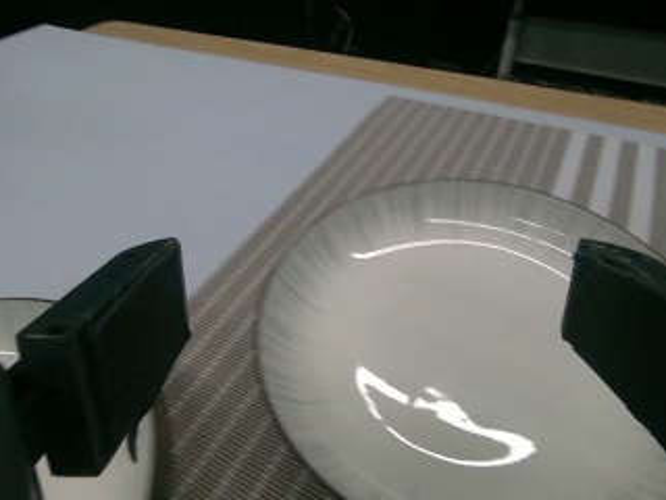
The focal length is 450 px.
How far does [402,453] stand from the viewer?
17.3 centimetres

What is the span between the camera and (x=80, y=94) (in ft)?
1.410

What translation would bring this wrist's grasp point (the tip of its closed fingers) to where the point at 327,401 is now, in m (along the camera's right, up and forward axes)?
(-0.012, -0.056, 0.076)

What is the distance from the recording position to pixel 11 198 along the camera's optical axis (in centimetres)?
31.1

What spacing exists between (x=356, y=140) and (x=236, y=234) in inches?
4.96

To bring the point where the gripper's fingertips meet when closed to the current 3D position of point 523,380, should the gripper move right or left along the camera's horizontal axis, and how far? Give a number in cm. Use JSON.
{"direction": "right", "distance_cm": 7.1}

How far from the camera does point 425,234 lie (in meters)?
0.247

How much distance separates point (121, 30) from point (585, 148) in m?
0.577

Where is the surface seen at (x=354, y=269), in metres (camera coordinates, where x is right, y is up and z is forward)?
(0.011, -0.010, 0.234)

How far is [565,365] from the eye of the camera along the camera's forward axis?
0.641 ft

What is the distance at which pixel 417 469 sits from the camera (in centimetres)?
16.8

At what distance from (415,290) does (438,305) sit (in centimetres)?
1.4

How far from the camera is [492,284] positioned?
0.230 metres

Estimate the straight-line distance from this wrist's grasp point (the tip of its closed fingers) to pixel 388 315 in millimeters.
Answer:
112

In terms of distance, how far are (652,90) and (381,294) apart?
1542 mm

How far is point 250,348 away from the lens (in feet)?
0.695

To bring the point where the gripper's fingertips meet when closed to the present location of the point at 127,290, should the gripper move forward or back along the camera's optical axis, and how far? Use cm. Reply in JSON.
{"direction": "back", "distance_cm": 3.6}

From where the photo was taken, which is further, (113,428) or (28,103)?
(28,103)

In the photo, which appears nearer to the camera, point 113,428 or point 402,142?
point 113,428

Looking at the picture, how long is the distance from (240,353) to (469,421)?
10.4 cm

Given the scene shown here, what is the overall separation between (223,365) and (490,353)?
120mm

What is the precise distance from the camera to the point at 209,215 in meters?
0.286

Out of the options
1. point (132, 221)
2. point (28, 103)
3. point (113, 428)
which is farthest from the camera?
point (28, 103)

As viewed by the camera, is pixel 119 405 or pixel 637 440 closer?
pixel 119 405

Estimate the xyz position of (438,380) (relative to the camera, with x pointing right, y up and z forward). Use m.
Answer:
(0.045, -0.056, 0.194)

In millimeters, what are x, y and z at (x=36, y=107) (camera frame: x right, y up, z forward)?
(-271, 130, 413)

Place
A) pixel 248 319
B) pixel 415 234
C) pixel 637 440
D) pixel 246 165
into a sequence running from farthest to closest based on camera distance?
pixel 246 165 → pixel 415 234 → pixel 248 319 → pixel 637 440
